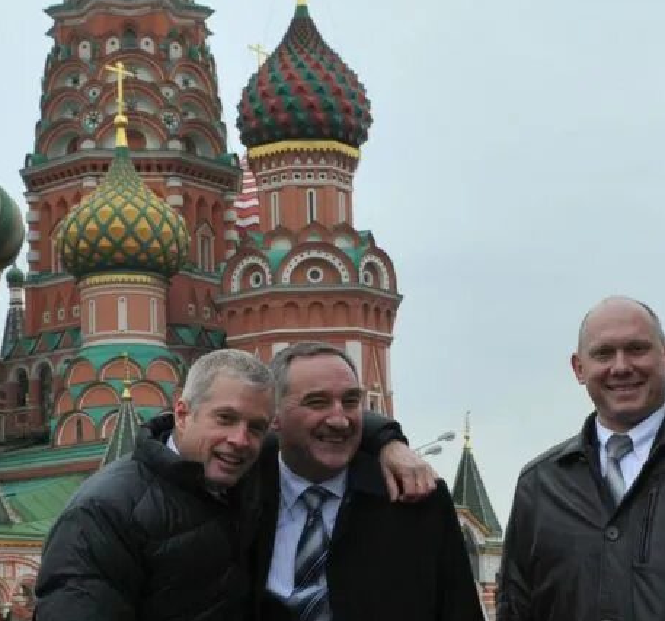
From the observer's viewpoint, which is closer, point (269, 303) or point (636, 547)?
point (636, 547)

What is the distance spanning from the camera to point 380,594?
16.0 ft

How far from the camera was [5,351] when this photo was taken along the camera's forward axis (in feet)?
229

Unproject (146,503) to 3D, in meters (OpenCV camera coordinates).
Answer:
(-0.48, 0.50, 4.82)

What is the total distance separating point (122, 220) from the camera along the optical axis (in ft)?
173

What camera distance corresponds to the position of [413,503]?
16.4 ft

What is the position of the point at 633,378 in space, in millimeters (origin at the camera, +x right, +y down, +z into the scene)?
(810, 184, 5070)

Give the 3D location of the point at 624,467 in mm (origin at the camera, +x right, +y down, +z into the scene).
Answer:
(790, 424, 5083)

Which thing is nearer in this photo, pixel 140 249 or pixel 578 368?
pixel 578 368

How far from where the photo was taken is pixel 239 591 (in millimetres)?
4862

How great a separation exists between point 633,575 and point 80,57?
57016 millimetres

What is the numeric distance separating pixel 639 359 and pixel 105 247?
48.3 meters

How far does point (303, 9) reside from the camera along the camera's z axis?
58.9m

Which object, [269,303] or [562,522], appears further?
[269,303]

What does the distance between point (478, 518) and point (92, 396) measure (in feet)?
40.1

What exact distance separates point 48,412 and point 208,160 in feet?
31.3

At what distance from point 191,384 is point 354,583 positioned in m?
0.68

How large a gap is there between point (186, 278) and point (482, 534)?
487 inches

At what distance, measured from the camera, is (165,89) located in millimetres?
60262

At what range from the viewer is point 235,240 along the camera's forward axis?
6155cm

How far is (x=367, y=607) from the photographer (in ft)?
16.0
